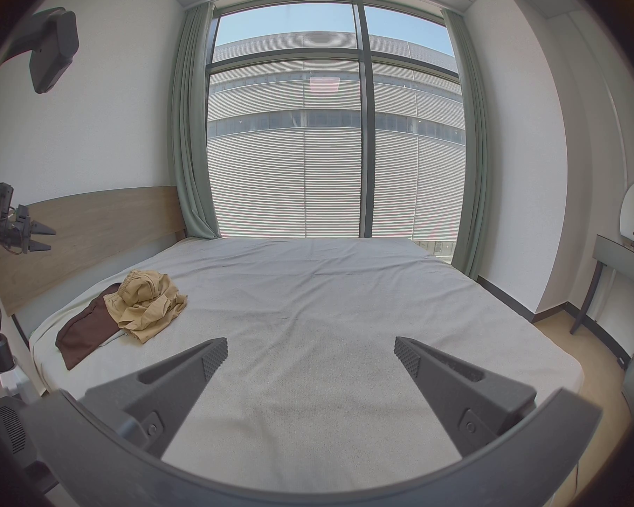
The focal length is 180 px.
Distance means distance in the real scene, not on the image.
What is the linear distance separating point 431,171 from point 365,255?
103.3 cm

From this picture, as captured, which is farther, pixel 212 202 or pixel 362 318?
pixel 212 202

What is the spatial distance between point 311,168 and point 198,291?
4.055 feet

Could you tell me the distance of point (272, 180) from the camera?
1.421m

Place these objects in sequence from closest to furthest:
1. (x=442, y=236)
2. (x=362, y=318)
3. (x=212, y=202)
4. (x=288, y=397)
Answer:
(x=288, y=397) → (x=362, y=318) → (x=212, y=202) → (x=442, y=236)

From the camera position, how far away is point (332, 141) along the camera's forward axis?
135.7 centimetres

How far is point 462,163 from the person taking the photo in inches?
50.64

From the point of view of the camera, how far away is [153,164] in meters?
1.026

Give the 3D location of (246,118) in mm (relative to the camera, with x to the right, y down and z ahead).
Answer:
(-591, -1139, 1246)

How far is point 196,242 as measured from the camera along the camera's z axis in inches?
49.99

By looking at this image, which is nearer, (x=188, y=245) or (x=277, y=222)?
(x=188, y=245)

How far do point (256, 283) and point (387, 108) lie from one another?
5.314 feet

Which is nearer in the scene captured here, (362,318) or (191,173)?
(362,318)

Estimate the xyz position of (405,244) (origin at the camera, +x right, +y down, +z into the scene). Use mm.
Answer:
(663, -62, 1280)

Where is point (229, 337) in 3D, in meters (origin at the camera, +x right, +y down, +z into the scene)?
(-0.236, 0.229, 0.439)

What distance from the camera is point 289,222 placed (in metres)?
1.541

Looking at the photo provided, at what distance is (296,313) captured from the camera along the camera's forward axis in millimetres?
551

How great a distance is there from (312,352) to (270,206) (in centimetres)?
131.1

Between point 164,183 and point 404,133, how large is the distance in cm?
207.1

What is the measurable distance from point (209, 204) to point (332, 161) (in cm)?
108.8

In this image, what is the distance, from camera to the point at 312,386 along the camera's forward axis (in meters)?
0.321

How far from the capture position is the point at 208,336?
0.433m

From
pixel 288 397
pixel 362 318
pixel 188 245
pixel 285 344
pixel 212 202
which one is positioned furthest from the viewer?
pixel 212 202
